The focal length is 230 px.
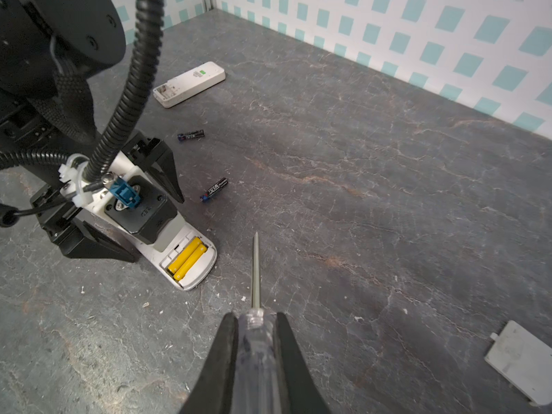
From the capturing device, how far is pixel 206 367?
0.06 metres

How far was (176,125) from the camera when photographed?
15.05 inches

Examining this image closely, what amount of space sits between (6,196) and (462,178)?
0.63m

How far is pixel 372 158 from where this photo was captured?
35.0 centimetres

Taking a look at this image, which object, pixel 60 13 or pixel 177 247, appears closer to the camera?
pixel 60 13

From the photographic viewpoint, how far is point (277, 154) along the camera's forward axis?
350mm

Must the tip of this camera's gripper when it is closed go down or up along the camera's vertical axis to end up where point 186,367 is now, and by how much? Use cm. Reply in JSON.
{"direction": "down", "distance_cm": 8.9}

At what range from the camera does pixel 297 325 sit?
233mm

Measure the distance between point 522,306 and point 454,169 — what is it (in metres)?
0.17

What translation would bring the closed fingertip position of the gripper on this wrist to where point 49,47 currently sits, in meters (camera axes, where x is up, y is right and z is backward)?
(0.123, -0.106, -0.009)

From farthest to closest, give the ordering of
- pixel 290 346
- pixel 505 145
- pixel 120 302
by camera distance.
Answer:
pixel 505 145, pixel 120 302, pixel 290 346

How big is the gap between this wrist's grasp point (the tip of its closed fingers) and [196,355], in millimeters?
158

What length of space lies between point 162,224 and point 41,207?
0.287 feet

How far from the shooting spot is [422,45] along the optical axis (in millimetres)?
443

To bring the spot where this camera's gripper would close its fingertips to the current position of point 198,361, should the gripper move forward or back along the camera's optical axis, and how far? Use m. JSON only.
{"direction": "forward", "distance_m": 0.116}

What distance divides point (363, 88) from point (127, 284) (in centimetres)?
47.7

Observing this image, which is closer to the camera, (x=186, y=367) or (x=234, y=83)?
(x=186, y=367)

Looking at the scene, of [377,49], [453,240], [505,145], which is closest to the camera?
[453,240]

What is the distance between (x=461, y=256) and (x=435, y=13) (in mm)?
386

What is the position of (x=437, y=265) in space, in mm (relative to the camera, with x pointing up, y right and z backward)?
(-58, 172, -270)

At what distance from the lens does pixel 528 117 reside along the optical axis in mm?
413

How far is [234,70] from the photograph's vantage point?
475 mm

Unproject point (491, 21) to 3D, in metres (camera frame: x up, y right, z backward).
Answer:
(0.264, 0.325, -0.374)

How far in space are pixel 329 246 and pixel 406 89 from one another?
13.52 inches

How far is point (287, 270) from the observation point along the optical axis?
0.26m

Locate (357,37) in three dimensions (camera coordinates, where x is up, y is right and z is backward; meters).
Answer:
(0.342, 0.173, -0.503)

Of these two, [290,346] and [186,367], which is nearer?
[290,346]
